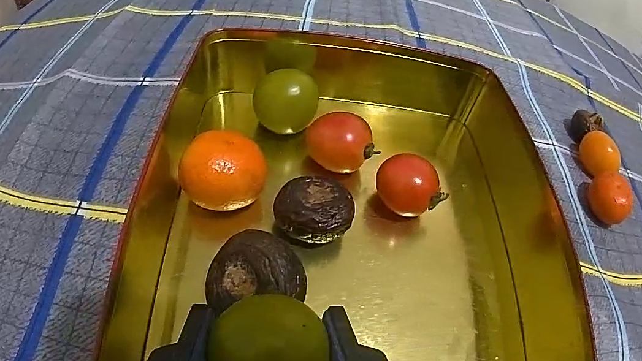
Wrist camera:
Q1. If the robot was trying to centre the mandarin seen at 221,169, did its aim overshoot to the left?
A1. no

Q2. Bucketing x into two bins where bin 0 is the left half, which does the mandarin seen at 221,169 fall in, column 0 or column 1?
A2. column 0

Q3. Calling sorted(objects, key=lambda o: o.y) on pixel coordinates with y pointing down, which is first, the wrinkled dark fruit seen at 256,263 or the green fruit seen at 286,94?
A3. the green fruit

